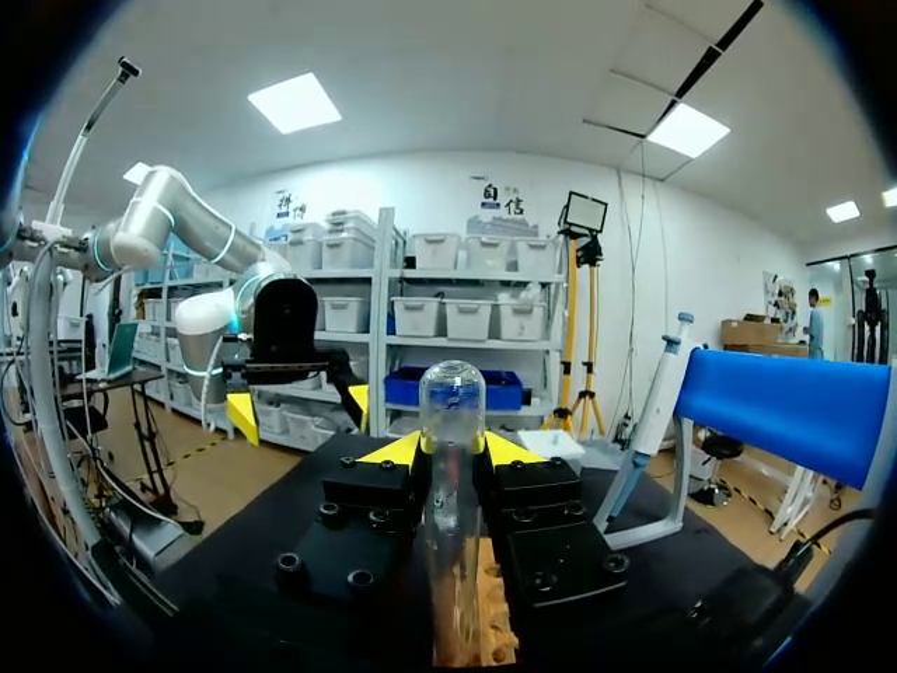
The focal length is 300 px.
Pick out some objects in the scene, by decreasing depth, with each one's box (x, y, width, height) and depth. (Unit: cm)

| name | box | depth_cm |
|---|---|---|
| white storage bin | [321, 358, 49, 36] | 193.9 |
| white storage bin | [255, 402, 32, 33] | 191.5 |
| white storage bin | [321, 297, 48, 37] | 188.4 |
| white plastic container | [286, 223, 39, 50] | 186.6 |
| white storage bin | [321, 233, 53, 38] | 184.2 |
| white storage bin | [327, 210, 50, 34] | 183.8 |
| white storage bin | [283, 409, 35, 41] | 182.9 |
| yellow tripod | [570, 262, 35, 178] | 182.5 |
| white plastic container | [467, 236, 45, 36] | 181.8 |
| white storage bin | [413, 233, 48, 36] | 179.1 |
| white storage bin | [516, 238, 42, 37] | 178.5 |
| blue plastic bin | [384, 367, 139, 44] | 177.6 |
| white storage bin | [392, 297, 49, 39] | 177.0 |
| white storage bin | [498, 301, 47, 40] | 173.1 |
| white storage bin | [444, 300, 49, 41] | 172.5 |

